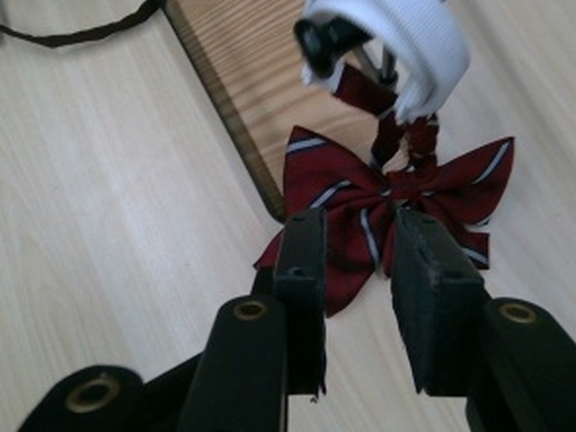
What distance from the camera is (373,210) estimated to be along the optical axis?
0.783 ft

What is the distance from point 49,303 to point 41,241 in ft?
0.139

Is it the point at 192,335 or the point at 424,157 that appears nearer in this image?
the point at 424,157

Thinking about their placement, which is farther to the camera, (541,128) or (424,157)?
(541,128)

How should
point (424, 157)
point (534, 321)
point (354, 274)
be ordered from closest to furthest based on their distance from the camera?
1. point (534, 321)
2. point (424, 157)
3. point (354, 274)

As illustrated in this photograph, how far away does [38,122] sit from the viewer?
0.310m

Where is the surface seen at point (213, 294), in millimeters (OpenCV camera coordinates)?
(-47, 51, 280)

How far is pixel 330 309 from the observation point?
0.263 meters

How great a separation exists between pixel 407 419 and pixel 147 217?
21.1 cm

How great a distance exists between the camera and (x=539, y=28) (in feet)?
0.905

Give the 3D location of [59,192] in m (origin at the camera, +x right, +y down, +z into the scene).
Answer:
(-0.156, -0.016, 0.301)

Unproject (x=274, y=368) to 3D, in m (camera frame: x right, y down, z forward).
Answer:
(-0.002, 0.021, 0.058)

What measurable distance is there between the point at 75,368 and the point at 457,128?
29.6 cm

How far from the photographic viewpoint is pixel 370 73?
272 millimetres

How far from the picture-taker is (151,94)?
0.990 ft

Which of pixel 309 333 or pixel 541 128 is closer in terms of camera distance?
pixel 309 333

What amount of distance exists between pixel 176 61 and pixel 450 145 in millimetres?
197

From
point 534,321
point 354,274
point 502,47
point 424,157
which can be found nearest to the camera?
point 534,321

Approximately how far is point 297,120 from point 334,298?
4.59 inches

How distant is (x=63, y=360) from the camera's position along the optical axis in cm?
28.6

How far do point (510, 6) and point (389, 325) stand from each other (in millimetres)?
232

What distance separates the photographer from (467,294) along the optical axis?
71 millimetres

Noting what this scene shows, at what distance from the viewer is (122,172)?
29.7cm
